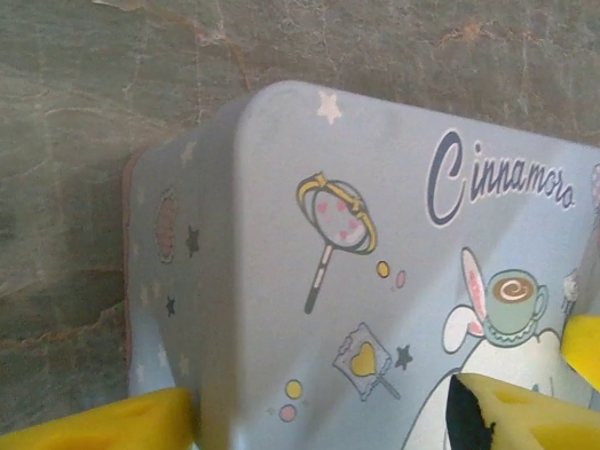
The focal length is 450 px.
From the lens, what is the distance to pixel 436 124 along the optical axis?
10.4 centimetres

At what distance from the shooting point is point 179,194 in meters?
0.10

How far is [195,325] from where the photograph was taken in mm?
89

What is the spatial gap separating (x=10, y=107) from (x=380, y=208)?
99mm

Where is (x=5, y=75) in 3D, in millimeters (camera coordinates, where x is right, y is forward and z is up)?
(-76, 117, 38)

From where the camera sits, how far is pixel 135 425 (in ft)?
0.24

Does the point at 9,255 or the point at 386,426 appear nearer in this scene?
the point at 386,426

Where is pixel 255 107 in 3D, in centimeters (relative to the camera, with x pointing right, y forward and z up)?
(-0.7, 7.6, 2.0)

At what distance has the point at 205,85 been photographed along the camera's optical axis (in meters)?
0.15

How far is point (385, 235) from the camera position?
9.5 cm

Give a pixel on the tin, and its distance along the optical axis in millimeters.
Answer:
(388, 243), 95 millimeters

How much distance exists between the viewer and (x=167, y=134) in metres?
0.14

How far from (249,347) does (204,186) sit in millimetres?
31

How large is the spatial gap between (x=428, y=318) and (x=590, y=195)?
0.313 ft

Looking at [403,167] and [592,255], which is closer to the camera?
[403,167]

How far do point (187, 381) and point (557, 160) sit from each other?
0.415 ft

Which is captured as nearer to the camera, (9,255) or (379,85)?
(9,255)

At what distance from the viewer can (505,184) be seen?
122 mm
